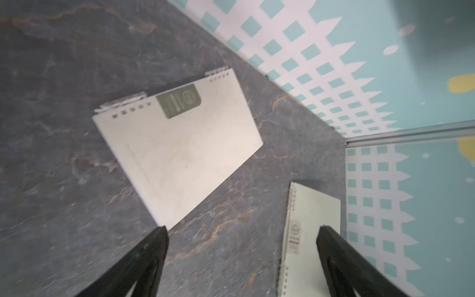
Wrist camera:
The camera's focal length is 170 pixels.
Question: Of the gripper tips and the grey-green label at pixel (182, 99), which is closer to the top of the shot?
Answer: the grey-green label at pixel (182, 99)

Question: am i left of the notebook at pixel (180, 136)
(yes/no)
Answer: no

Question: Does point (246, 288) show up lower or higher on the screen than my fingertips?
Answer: lower

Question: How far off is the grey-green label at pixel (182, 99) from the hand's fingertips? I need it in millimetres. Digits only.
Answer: 203

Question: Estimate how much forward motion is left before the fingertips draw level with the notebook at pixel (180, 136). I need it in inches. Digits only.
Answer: 5.8

